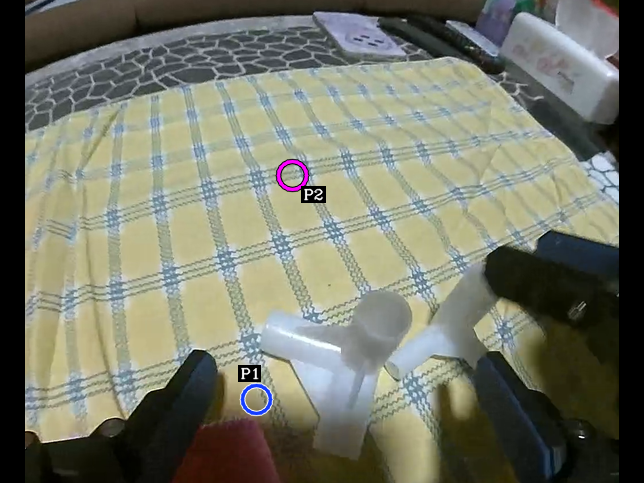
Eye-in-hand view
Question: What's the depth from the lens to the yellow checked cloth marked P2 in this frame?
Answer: About 21.2 cm

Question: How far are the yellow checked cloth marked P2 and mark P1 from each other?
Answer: About 13.2 cm

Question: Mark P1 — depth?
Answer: About 13.0 cm

